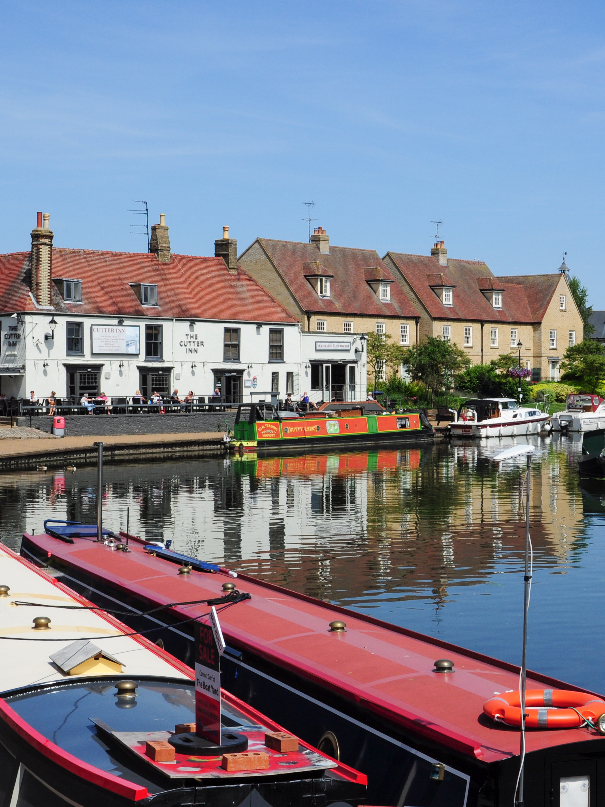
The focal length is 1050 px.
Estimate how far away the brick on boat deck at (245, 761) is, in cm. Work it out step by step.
Opposite edges: (221, 763), (269, 759)
Physical size ≈ 28.4 cm
Size in the image = sqrt((269 - 221)^2 + (763 - 759)^2) = 48 px
Distance from the camera = focal length * physical size / size in the image = 1050 * 28.4 / 48 = 621.2 cm
